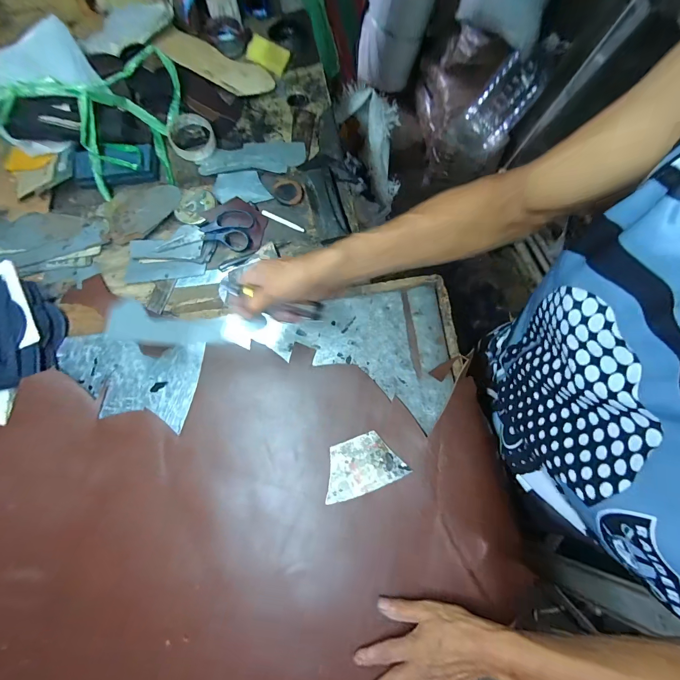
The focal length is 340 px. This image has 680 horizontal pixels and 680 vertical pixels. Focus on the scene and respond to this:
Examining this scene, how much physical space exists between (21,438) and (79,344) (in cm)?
15.3

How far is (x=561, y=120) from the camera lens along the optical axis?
135.1 cm

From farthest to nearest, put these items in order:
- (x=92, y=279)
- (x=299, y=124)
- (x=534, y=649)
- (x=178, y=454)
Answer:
(x=299, y=124)
(x=92, y=279)
(x=178, y=454)
(x=534, y=649)

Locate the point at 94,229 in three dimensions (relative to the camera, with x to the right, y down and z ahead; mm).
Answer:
(-451, -202, 624)

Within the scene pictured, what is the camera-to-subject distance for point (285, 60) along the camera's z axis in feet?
2.437

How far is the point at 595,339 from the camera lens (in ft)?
0.832

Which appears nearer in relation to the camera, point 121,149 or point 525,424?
point 525,424

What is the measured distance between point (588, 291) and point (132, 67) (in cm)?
84.7

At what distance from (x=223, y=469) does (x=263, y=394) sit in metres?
0.117

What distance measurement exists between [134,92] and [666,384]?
909mm

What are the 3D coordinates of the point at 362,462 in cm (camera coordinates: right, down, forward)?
(3.2, 17.2, 47.8)

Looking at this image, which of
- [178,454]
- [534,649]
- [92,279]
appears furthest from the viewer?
[92,279]

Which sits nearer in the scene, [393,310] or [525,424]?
[525,424]

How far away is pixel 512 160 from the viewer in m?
1.507

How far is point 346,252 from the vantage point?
395 mm

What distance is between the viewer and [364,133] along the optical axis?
102.1 centimetres

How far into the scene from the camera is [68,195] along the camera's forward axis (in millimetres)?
654

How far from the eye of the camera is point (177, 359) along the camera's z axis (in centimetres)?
53.1

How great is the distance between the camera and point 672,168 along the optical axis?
20.3 cm

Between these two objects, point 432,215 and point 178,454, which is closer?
point 432,215

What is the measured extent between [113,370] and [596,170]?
2.116 feet

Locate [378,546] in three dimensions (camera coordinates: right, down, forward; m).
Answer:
(0.050, 0.271, 0.446)

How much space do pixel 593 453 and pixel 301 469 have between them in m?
0.343
